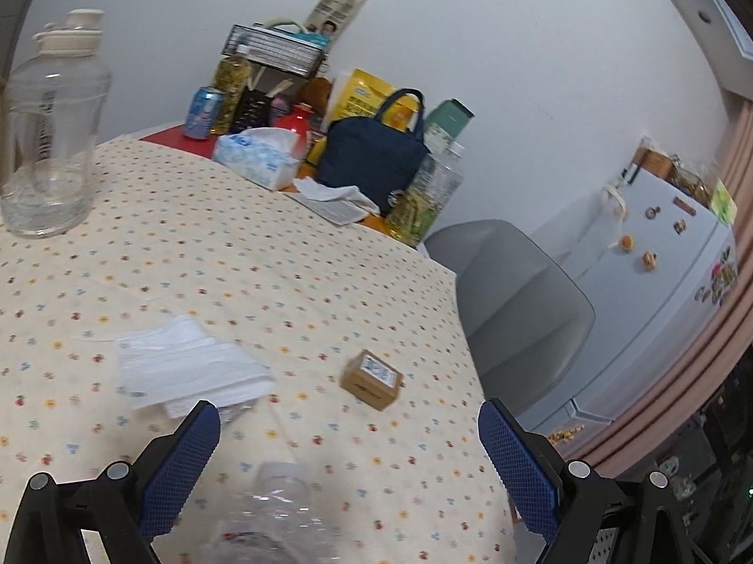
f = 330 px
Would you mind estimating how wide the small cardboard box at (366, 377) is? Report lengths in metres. It measures about 0.050 metres.
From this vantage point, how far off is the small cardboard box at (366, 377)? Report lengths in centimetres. I'd estimate 26.9 centimetres.
